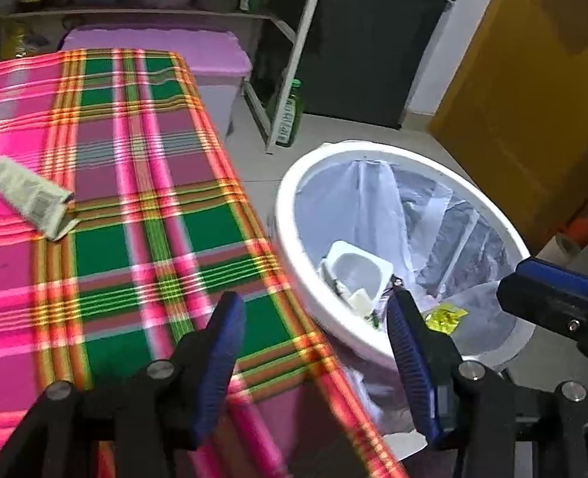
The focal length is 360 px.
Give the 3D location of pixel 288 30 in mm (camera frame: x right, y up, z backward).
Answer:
(-24, 607, -938)

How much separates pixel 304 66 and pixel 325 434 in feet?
4.322

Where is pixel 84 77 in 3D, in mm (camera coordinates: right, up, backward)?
(-235, 170, -321)

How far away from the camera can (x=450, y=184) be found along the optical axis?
1.169ft

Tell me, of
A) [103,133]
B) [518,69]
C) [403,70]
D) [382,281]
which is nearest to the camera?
[103,133]

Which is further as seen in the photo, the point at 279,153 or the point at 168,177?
the point at 279,153

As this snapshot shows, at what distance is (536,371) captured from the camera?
0.785 m

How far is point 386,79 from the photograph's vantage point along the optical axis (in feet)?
4.467

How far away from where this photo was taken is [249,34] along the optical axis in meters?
1.179

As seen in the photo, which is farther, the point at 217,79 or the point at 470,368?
the point at 217,79

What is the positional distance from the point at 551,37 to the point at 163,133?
4.497 ft

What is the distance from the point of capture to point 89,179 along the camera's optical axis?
0.236 m

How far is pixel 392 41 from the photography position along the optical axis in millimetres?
1234

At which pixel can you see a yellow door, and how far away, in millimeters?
(566, 49), 868 millimeters

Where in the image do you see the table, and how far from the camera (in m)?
(26,284), 0.169 m

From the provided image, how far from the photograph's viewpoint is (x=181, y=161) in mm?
273

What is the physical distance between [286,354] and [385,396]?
10.3 centimetres

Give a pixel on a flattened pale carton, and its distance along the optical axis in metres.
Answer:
(32, 197), 0.189 metres

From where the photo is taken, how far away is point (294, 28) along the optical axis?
3.204ft

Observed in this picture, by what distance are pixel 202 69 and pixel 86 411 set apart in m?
0.884
